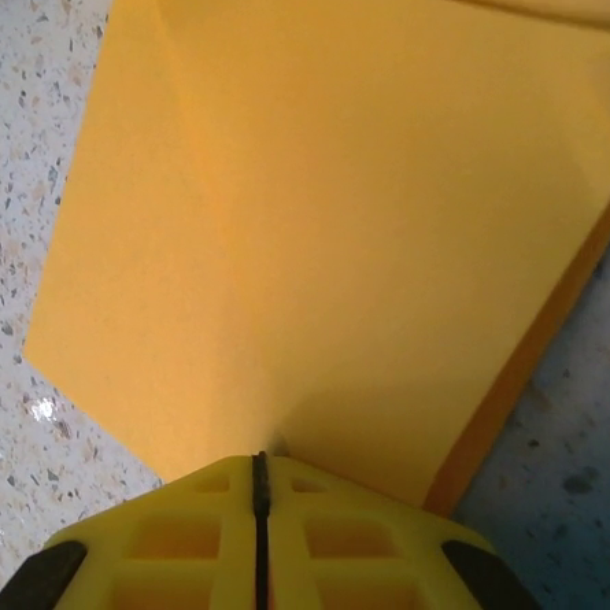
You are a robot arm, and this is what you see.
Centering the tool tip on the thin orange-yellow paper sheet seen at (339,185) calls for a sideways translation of 1.1 centimeters right.
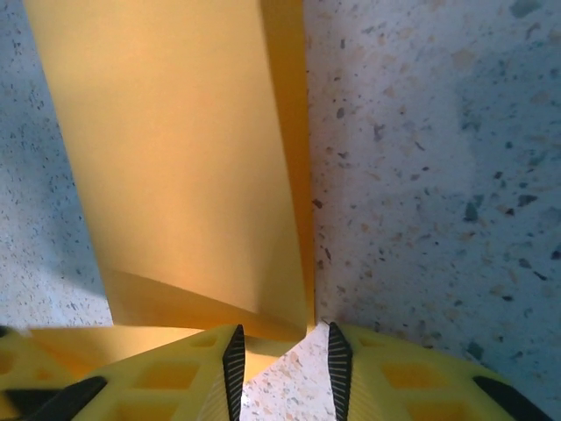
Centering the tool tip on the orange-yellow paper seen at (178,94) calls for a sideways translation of 3.2 centimeters left.
